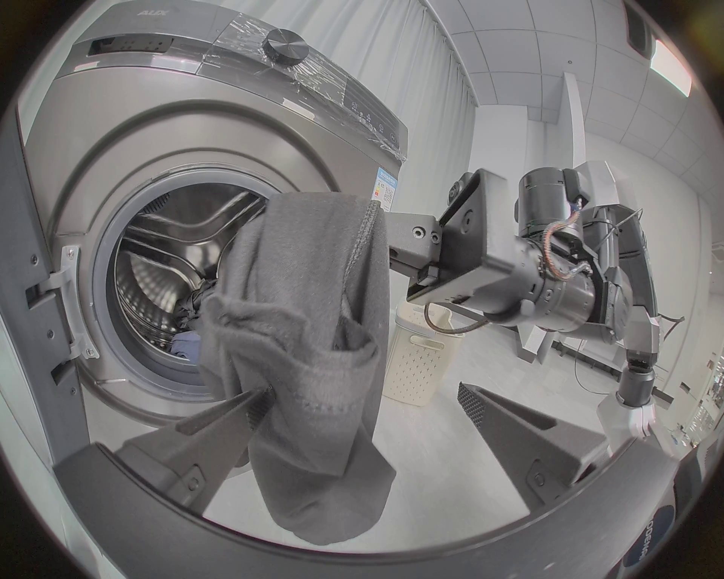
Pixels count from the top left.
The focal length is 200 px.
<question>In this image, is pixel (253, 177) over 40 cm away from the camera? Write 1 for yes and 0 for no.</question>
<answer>0</answer>
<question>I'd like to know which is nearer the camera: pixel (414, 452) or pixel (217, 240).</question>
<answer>Pixel (217, 240).</answer>
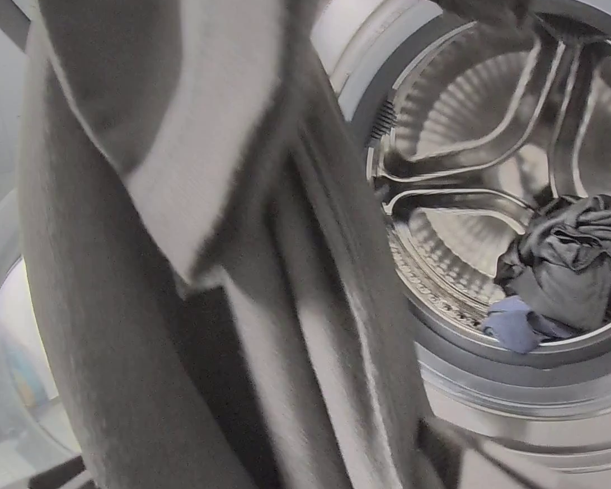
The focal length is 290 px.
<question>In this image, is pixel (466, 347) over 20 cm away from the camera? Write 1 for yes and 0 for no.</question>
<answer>1</answer>
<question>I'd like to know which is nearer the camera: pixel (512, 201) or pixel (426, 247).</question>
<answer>Pixel (512, 201).</answer>
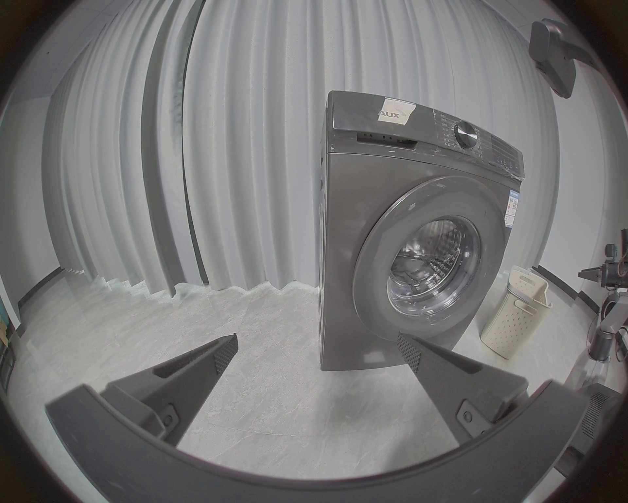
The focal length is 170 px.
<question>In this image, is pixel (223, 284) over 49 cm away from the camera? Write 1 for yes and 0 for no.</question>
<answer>1</answer>
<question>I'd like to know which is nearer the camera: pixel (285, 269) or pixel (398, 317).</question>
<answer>Pixel (398, 317).</answer>
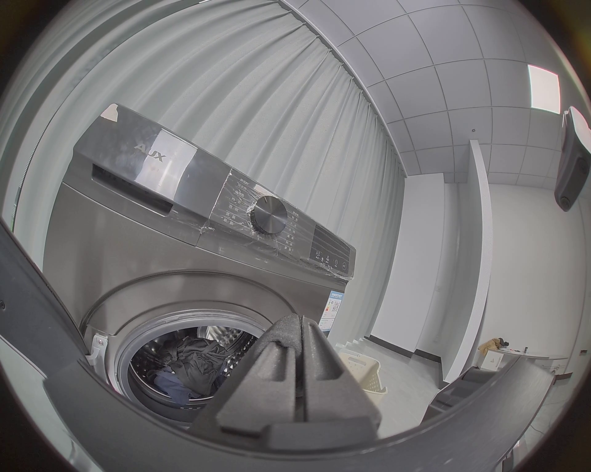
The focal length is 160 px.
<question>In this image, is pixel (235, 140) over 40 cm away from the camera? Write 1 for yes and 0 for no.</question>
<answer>1</answer>
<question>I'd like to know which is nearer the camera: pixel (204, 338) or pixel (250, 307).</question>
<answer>Pixel (250, 307).</answer>
